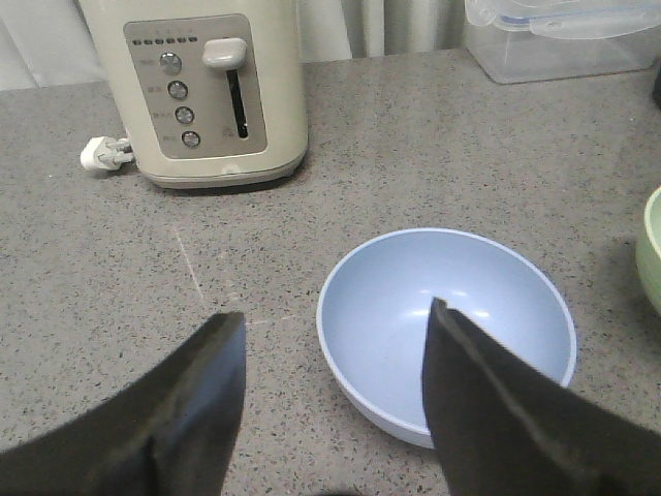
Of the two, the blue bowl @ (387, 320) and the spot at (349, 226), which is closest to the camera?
blue bowl @ (387, 320)

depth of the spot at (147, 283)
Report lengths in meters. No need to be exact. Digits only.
0.37

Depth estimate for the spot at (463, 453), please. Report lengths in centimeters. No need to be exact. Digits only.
9

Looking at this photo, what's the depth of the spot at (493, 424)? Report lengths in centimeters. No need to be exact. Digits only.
8

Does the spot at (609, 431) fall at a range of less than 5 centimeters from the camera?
No

